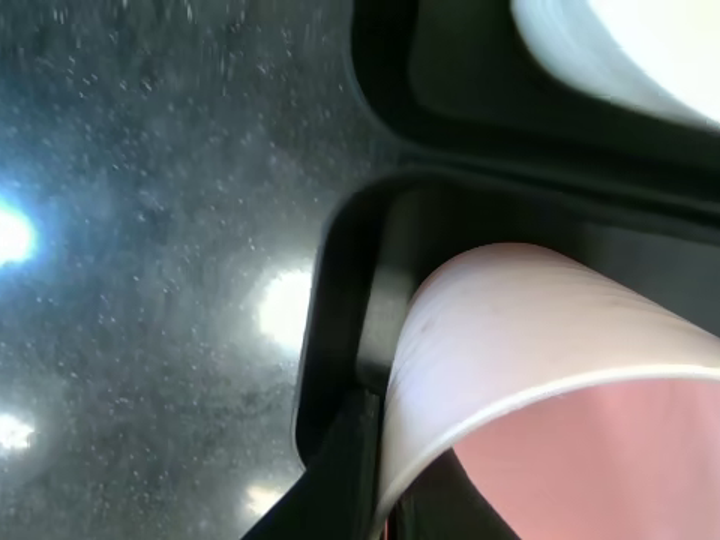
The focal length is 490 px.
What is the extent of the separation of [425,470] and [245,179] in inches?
4.12

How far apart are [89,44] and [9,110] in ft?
0.113

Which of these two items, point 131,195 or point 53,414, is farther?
point 53,414

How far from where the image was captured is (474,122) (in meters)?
0.134

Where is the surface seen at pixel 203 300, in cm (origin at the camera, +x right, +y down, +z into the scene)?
(-5.1, 1.0, 15.7)

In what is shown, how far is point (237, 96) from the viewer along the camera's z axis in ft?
0.453

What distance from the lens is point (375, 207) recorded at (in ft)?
0.462

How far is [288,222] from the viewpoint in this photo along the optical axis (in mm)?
146

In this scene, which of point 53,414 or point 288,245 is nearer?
point 288,245

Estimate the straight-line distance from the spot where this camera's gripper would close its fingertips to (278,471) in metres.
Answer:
0.087

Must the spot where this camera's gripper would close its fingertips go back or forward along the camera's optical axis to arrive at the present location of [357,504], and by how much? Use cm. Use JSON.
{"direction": "back", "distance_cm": 3.5}

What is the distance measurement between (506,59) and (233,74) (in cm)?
7.5

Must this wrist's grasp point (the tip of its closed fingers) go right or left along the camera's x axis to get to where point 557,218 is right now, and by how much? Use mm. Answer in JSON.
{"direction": "right", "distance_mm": 55}

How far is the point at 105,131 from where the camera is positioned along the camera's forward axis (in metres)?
0.146

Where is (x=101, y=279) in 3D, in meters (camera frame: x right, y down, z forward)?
(-0.085, 0.003, 0.159)

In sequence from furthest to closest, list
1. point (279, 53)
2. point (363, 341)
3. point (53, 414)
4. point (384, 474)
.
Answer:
1. point (53, 414)
2. point (363, 341)
3. point (279, 53)
4. point (384, 474)

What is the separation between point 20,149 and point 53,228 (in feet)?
0.085

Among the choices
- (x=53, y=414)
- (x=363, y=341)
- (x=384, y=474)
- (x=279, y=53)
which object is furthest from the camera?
(x=53, y=414)

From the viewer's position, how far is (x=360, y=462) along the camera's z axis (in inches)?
2.85

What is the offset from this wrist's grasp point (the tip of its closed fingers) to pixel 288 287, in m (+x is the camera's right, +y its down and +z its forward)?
(-0.023, -0.031, 0.056)

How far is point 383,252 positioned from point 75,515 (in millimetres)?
161

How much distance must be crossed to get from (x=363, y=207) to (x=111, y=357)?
0.103m

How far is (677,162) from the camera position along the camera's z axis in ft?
0.430

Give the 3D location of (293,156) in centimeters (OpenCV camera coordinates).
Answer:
(-1.9, -3.3, 14.1)

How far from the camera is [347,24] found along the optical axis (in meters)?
0.130

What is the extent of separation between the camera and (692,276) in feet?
0.440

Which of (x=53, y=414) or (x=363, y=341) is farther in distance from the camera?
(x=53, y=414)
